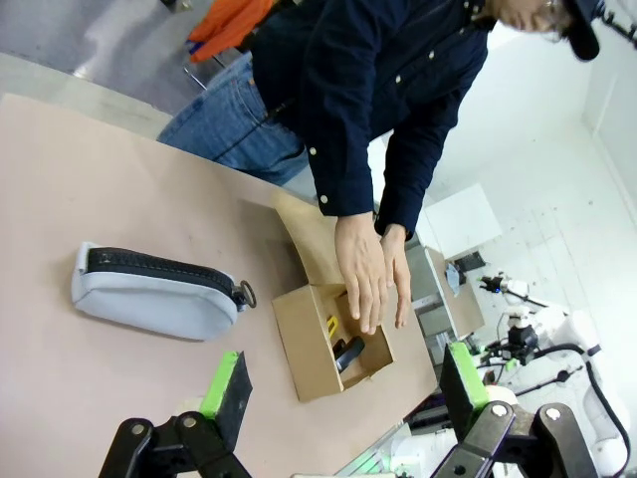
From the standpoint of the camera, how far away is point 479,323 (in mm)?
2490

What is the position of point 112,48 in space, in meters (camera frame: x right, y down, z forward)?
(-1.177, -1.117, 1.606)

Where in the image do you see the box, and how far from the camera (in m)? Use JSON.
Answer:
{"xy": [304, 344], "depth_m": 0.577}

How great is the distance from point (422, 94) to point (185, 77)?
6.398 ft

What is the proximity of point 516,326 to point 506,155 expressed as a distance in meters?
2.872

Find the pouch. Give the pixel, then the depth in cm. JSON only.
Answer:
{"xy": [154, 294], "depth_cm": 36.3}

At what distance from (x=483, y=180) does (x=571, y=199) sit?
939mm

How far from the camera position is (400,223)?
2.406ft

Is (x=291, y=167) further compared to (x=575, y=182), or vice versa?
(x=575, y=182)

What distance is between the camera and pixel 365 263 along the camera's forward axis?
1.750ft

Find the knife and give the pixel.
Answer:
(331, 325)

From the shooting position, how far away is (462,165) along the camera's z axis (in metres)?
3.178

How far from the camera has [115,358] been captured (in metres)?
0.350

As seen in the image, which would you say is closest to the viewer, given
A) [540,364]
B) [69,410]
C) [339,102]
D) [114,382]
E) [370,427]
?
[69,410]

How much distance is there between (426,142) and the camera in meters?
0.769

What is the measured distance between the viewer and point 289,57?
0.611 meters

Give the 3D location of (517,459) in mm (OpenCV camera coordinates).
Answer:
(60, 65, 83)

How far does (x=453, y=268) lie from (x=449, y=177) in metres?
1.385

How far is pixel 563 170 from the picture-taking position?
2.881 metres

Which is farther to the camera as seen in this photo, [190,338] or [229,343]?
[229,343]
